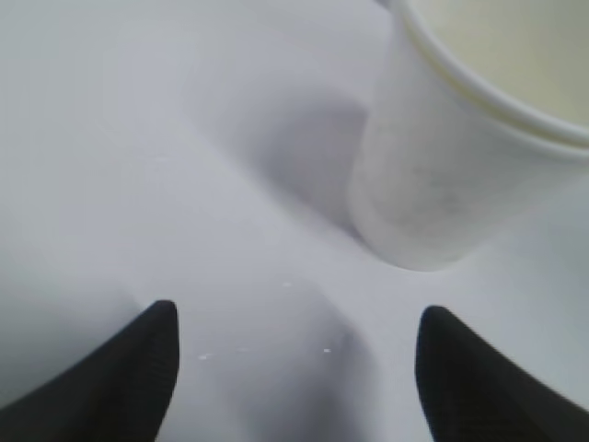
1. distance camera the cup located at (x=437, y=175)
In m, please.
Approximately 0.121 metres.
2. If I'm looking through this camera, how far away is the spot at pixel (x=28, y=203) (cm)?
Approximately 14.8 centimetres.
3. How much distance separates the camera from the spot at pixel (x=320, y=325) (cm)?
Approximately 14.3 centimetres.
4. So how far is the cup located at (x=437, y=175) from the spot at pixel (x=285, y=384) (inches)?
Approximately 2.9 inches.
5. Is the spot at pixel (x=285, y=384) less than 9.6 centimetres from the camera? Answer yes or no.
No.
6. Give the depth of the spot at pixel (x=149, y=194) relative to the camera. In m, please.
Approximately 0.158 metres.
